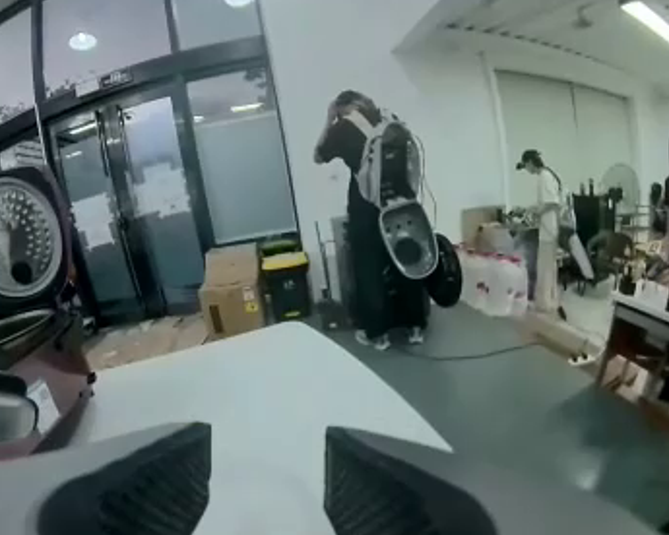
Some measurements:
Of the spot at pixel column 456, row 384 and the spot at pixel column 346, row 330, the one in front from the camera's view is the spot at pixel column 456, row 384.
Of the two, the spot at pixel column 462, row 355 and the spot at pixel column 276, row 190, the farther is the spot at pixel column 276, row 190.
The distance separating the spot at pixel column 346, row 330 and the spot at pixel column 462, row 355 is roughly 0.87 m.
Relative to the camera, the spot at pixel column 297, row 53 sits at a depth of 2.37 m.
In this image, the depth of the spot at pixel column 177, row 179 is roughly 2.58 m.
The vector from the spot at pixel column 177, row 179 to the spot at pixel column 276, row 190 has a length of 1.01 m.
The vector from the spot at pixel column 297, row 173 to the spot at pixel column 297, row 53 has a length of 1.13 m.
